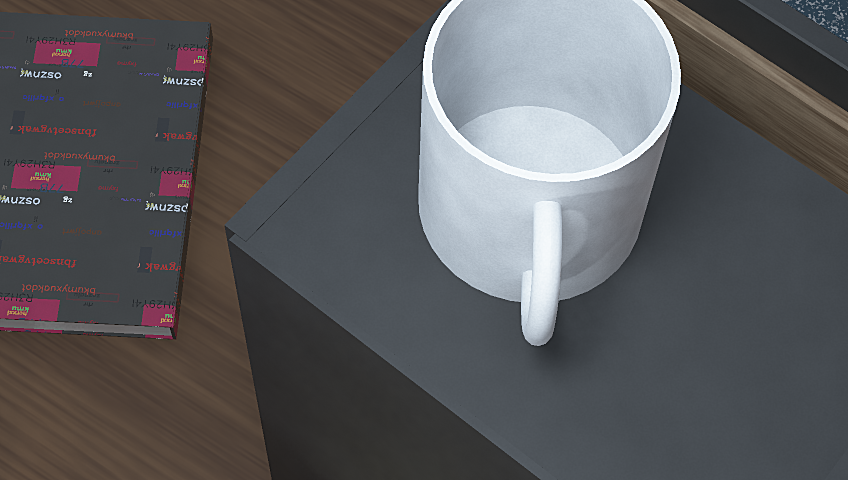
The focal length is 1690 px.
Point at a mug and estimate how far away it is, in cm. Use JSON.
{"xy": [548, 120], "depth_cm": 68.2}
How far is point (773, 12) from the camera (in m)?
0.729
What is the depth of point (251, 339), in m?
0.742
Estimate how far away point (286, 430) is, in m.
0.818
